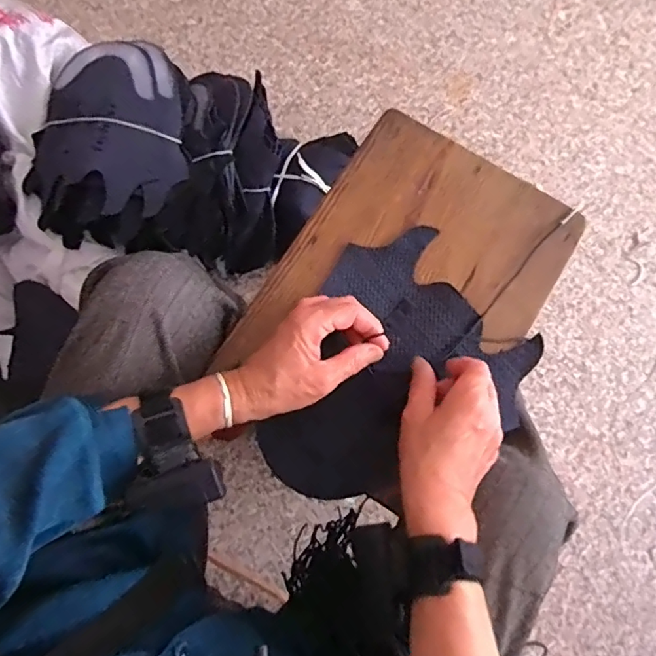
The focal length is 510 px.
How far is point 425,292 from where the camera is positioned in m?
0.478

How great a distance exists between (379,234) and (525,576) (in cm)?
31.1

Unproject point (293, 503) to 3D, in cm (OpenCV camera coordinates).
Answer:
(-5.6, 28.4, 83.5)

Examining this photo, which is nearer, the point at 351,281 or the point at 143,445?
the point at 143,445

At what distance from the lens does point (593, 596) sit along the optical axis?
0.799 m

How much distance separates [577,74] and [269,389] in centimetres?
97.2

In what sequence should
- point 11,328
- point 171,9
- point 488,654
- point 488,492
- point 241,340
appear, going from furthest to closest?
point 171,9 → point 11,328 → point 241,340 → point 488,492 → point 488,654

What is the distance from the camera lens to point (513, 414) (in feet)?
1.481

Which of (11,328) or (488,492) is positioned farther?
(11,328)

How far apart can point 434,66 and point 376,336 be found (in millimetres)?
792

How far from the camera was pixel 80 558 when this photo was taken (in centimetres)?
38.9

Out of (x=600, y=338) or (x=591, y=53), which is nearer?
(x=600, y=338)

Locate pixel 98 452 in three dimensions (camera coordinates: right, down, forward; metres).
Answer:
(-0.157, 0.085, 0.353)

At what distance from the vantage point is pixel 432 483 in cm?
35.7

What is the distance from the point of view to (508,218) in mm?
498

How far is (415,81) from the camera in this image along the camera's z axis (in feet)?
3.246

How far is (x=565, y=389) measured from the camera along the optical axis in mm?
871

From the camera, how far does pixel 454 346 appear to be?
464 mm

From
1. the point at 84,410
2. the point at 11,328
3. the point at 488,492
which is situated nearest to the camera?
the point at 84,410

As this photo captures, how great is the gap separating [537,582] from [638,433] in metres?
0.591

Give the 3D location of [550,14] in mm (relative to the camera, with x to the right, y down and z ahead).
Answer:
(442, -623, 1024)

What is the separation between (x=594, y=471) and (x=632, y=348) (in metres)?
0.221

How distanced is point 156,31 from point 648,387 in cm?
111.3
